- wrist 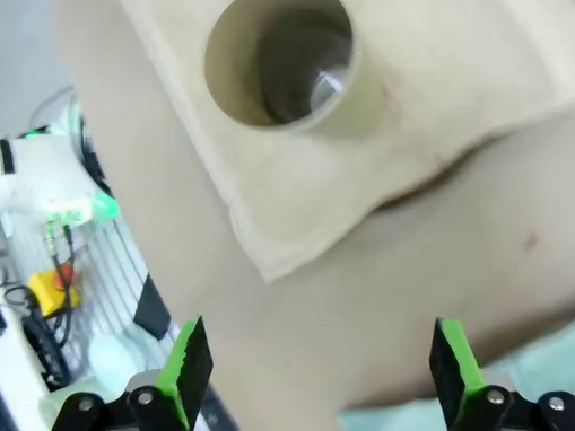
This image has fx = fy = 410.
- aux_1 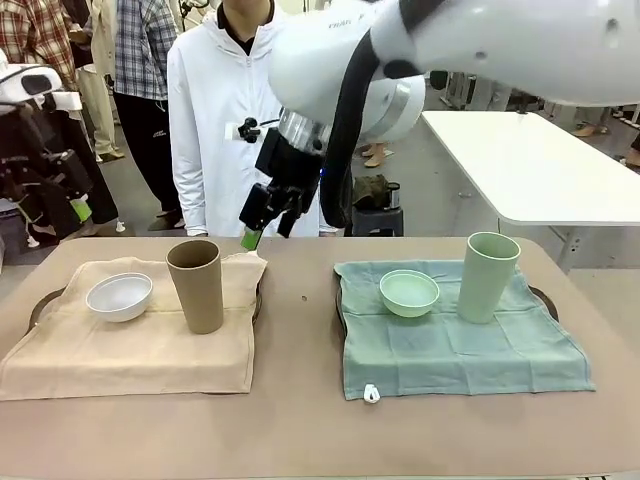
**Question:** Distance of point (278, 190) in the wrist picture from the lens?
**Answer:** 36.1 cm

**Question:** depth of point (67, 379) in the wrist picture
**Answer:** 69.6 cm

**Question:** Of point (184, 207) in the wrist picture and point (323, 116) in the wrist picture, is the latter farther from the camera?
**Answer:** no

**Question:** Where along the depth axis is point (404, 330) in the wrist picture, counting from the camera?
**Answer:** 34.0 cm

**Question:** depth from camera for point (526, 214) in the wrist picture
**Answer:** 29.3 cm

